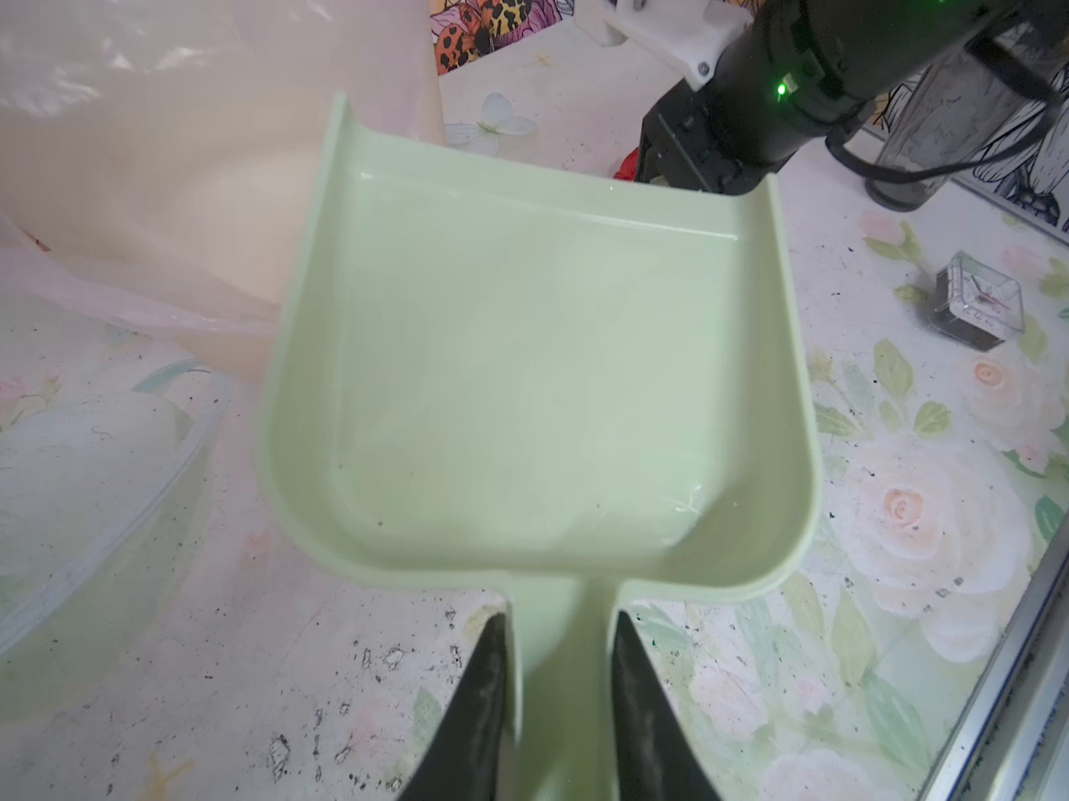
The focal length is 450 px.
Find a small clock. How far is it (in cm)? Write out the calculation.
Position in the image: (981, 309)
Opposite edges: (959, 341), (997, 271)
Size in pixels = sqrt((997 - 959)**2 + (341 - 271)**2) = 80 px
Actual size ~ 6.3 cm
Depth = focal length * actual size / size in pixels = 450 * 6.3 / 80 = 35.4 cm
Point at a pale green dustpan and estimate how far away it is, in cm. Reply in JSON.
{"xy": [536, 361], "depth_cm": 12.6}
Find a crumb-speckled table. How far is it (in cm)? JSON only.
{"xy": [266, 666], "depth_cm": 26.4}
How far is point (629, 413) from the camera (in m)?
0.127
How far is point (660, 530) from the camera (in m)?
0.119
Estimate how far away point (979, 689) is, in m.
0.271
